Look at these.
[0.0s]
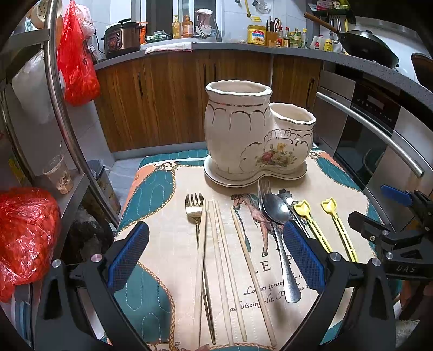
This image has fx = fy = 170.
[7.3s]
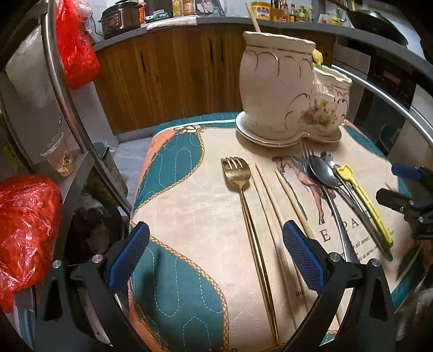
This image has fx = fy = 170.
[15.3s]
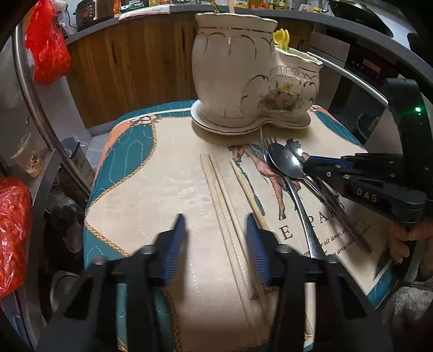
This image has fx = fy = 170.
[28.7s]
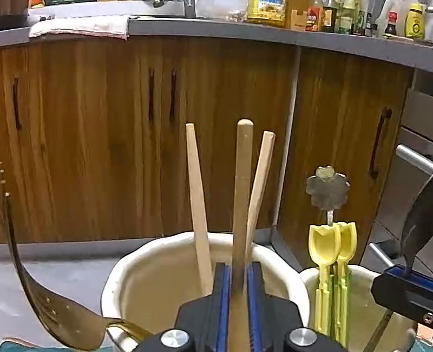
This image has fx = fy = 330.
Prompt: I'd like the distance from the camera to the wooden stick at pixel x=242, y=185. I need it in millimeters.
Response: The estimated depth of the wooden stick at pixel x=242, y=185 from the camera is 153mm.

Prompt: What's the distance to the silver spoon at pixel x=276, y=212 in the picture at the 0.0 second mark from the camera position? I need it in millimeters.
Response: The camera sees the silver spoon at pixel x=276, y=212 in the picture at the 0.0 second mark at a depth of 220mm.

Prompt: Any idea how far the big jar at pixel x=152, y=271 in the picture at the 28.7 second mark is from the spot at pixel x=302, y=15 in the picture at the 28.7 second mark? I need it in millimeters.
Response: The spot at pixel x=302, y=15 in the picture at the 28.7 second mark lies at a distance from the big jar at pixel x=152, y=271 in the picture at the 28.7 second mark of about 1357mm.

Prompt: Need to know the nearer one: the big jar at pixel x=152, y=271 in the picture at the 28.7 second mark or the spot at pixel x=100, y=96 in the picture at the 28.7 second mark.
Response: The big jar at pixel x=152, y=271 in the picture at the 28.7 second mark and the spot at pixel x=100, y=96 in the picture at the 28.7 second mark differ in depth, and the closer of them is the big jar at pixel x=152, y=271 in the picture at the 28.7 second mark.

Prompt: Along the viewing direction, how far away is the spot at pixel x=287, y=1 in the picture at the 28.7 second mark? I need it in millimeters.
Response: From where the picture was taken, the spot at pixel x=287, y=1 in the picture at the 28.7 second mark is about 1233mm away.

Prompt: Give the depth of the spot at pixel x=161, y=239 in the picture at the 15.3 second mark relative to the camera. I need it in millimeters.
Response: From the lens, the spot at pixel x=161, y=239 in the picture at the 15.3 second mark is about 92mm away.

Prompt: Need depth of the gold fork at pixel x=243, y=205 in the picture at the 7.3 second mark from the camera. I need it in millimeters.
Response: The distance between the lens and the gold fork at pixel x=243, y=205 in the picture at the 7.3 second mark is 164mm.

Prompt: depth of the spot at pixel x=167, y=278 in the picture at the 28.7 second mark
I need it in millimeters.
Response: The camera sees the spot at pixel x=167, y=278 in the picture at the 28.7 second mark at a depth of 157mm.

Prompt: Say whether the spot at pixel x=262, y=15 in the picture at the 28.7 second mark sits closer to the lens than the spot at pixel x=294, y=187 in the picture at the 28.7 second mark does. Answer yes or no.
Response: No

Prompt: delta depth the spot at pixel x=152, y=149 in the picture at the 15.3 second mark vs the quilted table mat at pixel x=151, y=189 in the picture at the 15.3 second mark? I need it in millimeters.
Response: The difference in camera distance, the spot at pixel x=152, y=149 in the picture at the 15.3 second mark minus the quilted table mat at pixel x=151, y=189 in the picture at the 15.3 second mark, is 33mm.

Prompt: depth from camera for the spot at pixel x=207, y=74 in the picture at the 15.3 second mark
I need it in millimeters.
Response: In camera coordinates, the spot at pixel x=207, y=74 in the picture at the 15.3 second mark has a depth of 143mm.

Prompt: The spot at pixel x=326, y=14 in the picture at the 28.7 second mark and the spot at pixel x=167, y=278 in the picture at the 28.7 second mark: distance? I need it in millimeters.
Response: The 3D distance between the spot at pixel x=326, y=14 in the picture at the 28.7 second mark and the spot at pixel x=167, y=278 in the picture at the 28.7 second mark comes to 1237mm.

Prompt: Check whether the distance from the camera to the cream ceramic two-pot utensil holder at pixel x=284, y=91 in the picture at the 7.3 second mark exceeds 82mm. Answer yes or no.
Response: Yes

